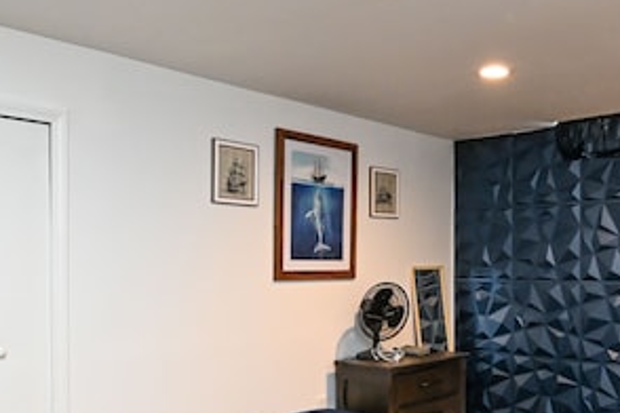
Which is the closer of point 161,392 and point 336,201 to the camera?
point 161,392

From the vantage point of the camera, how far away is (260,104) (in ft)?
13.0

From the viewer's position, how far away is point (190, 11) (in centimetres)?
274

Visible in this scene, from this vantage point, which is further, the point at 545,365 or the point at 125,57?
the point at 545,365

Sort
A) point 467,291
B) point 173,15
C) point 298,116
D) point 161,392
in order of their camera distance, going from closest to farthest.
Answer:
point 173,15 < point 161,392 < point 298,116 < point 467,291

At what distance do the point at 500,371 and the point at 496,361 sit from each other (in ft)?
0.29

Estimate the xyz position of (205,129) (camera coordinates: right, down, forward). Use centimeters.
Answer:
(-52, -39, 371)

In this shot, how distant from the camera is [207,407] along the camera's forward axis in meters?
3.59

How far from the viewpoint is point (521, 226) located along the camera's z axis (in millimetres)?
4708

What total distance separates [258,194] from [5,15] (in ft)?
4.79

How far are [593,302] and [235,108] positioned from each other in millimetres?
2648

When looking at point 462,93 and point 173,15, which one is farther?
point 462,93

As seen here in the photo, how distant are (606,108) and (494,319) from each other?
5.93 feet

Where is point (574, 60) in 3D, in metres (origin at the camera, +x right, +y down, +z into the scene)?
(1.26, -0.71, 3.01)

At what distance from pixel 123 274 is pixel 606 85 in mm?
2691

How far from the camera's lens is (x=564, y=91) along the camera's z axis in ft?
11.8

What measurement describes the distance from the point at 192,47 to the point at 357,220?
171cm

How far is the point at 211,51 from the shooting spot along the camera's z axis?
324 cm

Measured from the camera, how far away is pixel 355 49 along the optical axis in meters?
3.05

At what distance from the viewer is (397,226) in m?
4.74

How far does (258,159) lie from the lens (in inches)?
154

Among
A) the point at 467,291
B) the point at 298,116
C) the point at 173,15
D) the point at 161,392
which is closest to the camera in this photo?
the point at 173,15

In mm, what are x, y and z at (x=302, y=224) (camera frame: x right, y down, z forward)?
(-25, 119, 4104)
